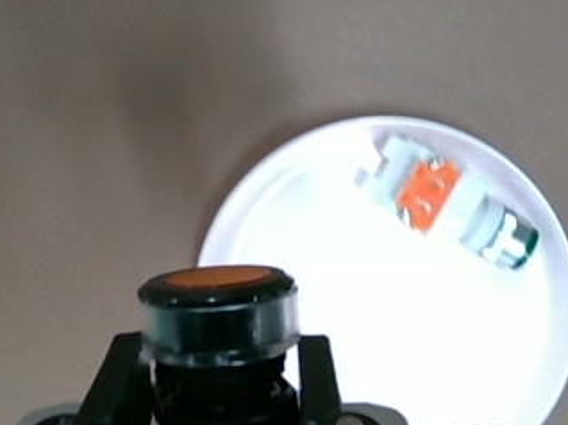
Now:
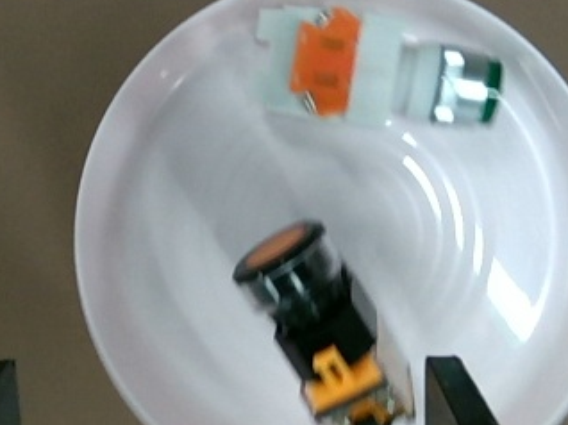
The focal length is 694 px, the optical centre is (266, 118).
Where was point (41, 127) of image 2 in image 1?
[196, 152]
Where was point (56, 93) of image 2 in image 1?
[215, 131]
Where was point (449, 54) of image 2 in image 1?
[508, 217]
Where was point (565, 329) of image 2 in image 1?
[511, 418]
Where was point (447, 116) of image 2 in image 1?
[490, 257]
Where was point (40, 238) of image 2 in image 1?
[167, 230]
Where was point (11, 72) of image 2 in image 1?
[187, 103]
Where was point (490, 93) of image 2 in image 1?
[525, 254]
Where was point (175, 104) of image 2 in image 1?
[303, 174]
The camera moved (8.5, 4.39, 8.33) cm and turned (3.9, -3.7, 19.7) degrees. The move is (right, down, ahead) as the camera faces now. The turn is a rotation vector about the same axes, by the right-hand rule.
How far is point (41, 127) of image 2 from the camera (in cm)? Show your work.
Match in image 1: (196, 152)
Lens distortion: small
Without the rotation = (196, 152) rotated by (-3.9, 3.7, -19.7) degrees = (264, 213)
Parallax in x = 264 - 41 = 223 px
Pixels from centre = 264 - 266 = -2 px
Depth = (focal length * move right - pixels from centre * move ahead) / parallax = (694 * 8.5 - (-2) * 8.33) / 223 = (5899 - (-16.66)) / 223 = 5915.66 / 223 = 26.5 cm
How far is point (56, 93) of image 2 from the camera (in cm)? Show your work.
Match in image 1: (215, 131)
Lens distortion: small
Without the rotation = (215, 131) rotated by (-3.9, 3.7, -19.7) degrees = (274, 186)
Parallax in x = 274 - 56 = 218 px
Pixels from centre = 274 - 266 = 8 px
Depth = (focal length * move right - pixels from centre * move ahead) / parallax = (694 * 8.5 - 8 * 8.33) / 218 = (5899 - 66.64) / 218 = 5832.36 / 218 = 26.8 cm
